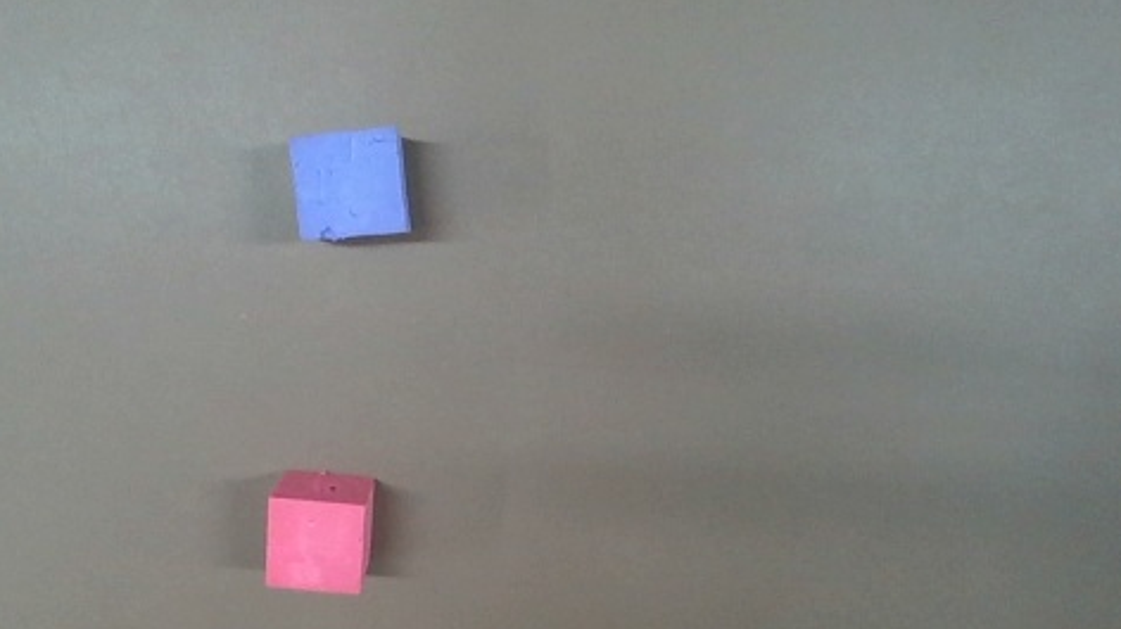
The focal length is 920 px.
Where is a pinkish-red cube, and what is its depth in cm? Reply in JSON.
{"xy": [319, 532], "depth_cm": 56.7}
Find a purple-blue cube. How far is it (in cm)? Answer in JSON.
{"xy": [350, 188], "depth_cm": 52.4}
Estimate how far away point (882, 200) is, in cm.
57.5
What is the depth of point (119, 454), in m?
0.619
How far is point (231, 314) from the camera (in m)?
0.598
